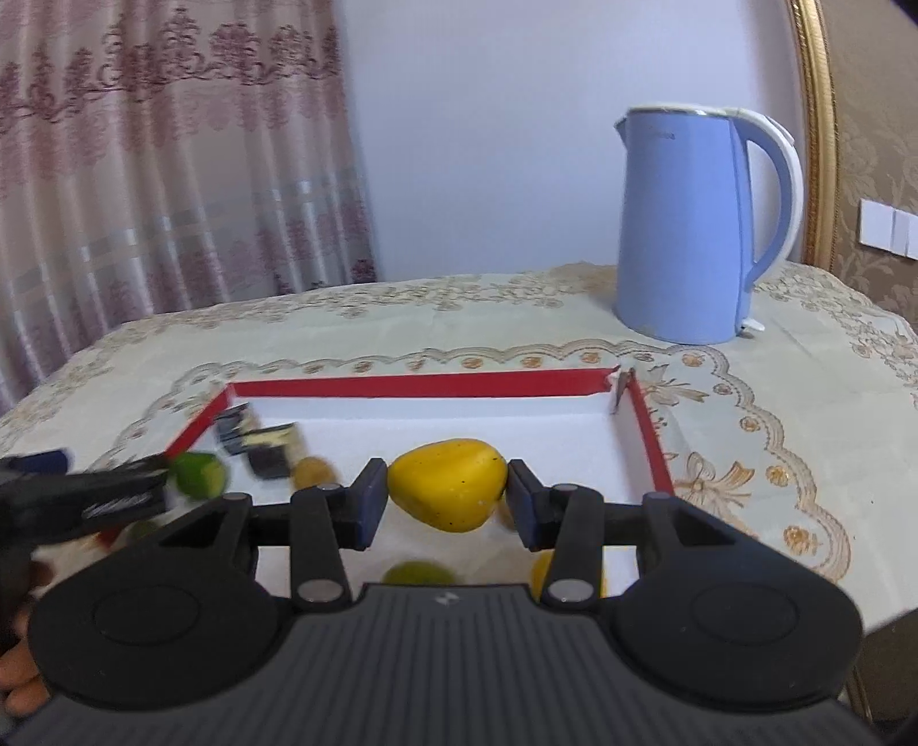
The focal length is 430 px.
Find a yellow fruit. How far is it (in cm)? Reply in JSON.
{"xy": [447, 485], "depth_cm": 12.4}
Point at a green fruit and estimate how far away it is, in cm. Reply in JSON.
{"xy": [416, 571], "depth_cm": 16.6}
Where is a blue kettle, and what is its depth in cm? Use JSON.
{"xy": [689, 270], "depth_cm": 34.6}
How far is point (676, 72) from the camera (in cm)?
69.9
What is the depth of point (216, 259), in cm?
92.8
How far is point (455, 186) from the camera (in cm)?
114.0
